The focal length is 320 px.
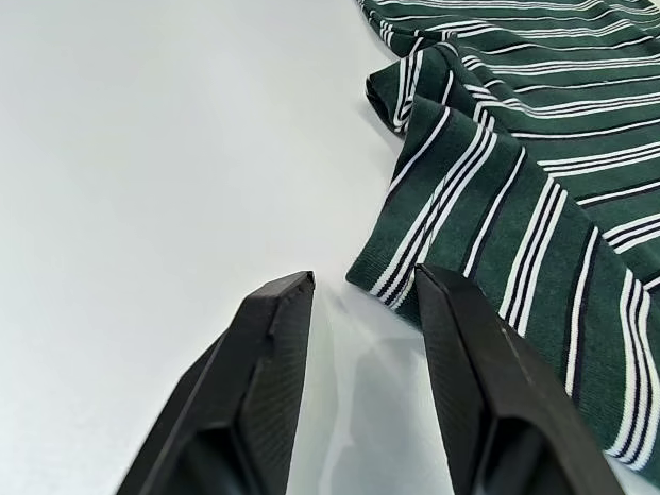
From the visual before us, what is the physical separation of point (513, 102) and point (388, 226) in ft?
0.382

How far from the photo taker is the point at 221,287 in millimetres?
109

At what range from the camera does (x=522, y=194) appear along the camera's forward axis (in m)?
0.131

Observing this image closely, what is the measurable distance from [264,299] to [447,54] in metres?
0.156

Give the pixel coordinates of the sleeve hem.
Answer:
(418, 257)

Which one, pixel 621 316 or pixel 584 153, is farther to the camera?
pixel 584 153

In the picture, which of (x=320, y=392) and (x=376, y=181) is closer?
(x=320, y=392)

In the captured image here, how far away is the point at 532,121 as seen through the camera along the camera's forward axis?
0.548ft

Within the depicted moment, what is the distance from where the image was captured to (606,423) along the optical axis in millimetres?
88

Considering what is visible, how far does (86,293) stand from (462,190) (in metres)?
0.138

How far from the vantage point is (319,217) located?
0.415ft

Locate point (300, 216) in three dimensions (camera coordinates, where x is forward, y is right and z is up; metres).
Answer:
(0.125, -0.011, 0.012)

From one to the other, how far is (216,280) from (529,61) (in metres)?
0.225

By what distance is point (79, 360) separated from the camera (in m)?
0.094

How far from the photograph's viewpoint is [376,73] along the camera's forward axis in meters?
0.153

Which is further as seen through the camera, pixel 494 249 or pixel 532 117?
pixel 532 117

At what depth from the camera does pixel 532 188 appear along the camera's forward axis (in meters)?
0.133

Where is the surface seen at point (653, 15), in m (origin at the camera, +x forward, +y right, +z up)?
(0.282, 0.297, 0.214)
